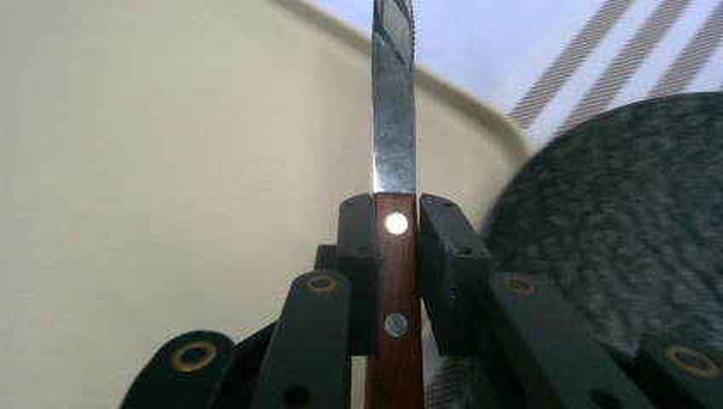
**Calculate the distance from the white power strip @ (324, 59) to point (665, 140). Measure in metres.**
There isn't a white power strip in this view.

